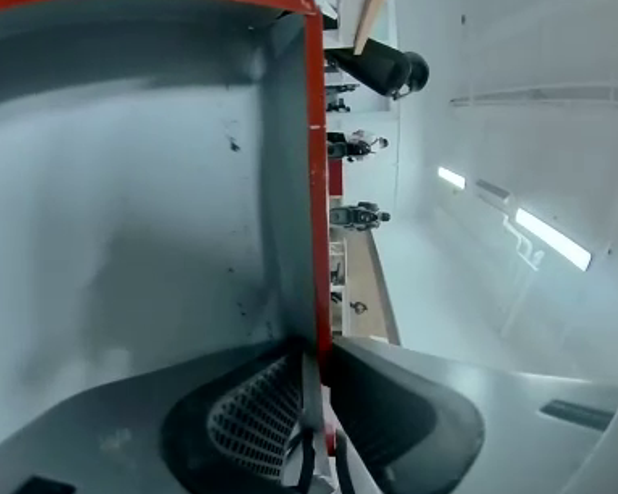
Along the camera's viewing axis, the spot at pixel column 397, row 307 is 346 centimetres out.
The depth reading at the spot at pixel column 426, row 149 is 514 centimetres.
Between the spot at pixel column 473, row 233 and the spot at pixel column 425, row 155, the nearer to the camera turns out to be the spot at pixel column 473, row 233.
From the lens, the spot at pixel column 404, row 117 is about 488 centimetres away.
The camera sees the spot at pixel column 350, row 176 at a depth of 554 centimetres.
